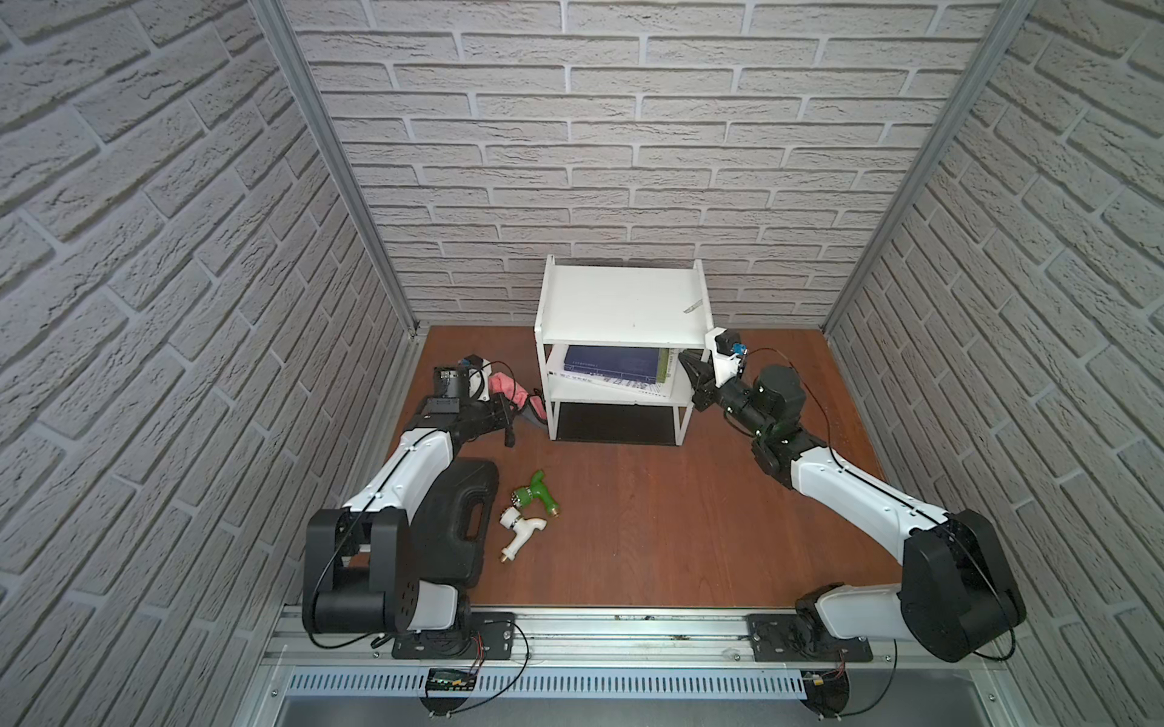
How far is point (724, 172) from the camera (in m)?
0.931
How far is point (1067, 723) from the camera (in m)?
0.638
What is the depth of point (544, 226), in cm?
102.8
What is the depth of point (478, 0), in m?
0.709
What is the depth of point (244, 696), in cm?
69.9
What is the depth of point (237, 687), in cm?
68.5
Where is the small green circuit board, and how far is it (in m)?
(437, 678), 0.734 m
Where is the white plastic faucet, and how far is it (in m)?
(522, 527), 0.860 m
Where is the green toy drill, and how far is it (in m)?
(522, 497), 0.883 m
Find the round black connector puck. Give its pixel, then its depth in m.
(827, 693), 0.712 m
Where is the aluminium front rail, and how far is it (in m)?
(576, 640), 0.770 m
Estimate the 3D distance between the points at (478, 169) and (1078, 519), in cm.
116.4
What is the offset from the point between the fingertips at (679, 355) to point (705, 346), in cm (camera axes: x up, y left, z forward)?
1.1, -2.2, -10.1
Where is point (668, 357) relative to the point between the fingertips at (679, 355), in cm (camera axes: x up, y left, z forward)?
-0.1, 0.3, 10.4
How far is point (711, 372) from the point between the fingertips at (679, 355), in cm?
10.5
